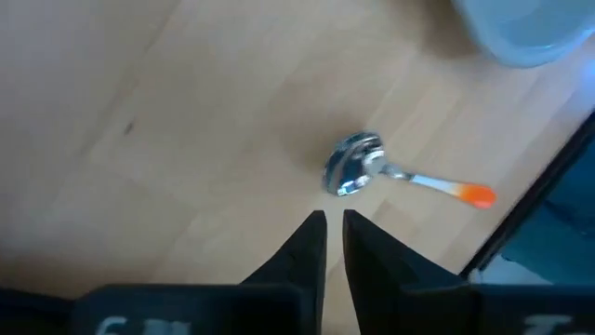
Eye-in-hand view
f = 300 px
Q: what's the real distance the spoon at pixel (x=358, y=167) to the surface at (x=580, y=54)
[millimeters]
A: 202 mm
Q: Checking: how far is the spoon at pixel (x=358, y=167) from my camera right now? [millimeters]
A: 154 mm
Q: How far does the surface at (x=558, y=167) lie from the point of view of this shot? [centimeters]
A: 25.0 cm
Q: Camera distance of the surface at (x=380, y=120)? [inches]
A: 6.3 in
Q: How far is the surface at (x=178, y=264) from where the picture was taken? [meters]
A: 0.144 m
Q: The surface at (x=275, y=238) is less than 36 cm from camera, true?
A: yes
